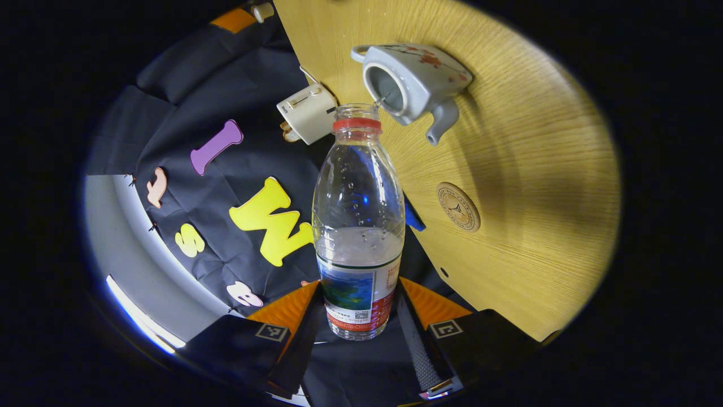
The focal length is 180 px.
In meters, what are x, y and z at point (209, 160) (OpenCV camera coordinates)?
(-0.653, -0.228, 0.549)

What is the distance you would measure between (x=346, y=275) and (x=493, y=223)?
0.691 feet

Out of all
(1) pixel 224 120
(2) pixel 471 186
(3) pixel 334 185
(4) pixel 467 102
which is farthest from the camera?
(1) pixel 224 120

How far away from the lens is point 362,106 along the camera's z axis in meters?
0.09

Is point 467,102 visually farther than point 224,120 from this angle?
No

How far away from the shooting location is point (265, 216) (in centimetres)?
61.9

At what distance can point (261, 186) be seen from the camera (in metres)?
0.60

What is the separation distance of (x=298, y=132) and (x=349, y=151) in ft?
1.30

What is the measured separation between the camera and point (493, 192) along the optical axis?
6.38 inches

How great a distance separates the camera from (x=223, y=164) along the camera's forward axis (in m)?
0.57

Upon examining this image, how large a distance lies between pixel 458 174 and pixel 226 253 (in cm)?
93.7

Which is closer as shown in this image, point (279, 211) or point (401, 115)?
point (401, 115)

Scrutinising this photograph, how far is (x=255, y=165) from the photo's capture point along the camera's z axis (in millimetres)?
586

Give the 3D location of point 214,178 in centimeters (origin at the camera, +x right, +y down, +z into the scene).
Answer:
(-62.7, -13.9, 58.2)

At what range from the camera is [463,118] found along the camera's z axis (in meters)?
0.13

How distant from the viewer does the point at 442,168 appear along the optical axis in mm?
234

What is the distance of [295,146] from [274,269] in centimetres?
59.0

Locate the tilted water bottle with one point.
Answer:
(359, 226)
